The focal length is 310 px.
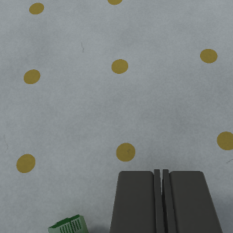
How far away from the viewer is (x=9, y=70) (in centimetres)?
15.5

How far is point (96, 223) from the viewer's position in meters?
0.12

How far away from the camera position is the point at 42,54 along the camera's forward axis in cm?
15.6

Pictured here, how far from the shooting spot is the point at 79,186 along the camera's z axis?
12.7cm

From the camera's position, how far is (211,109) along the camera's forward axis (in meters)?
0.13

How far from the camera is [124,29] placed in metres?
0.15

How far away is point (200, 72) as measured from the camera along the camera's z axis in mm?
138
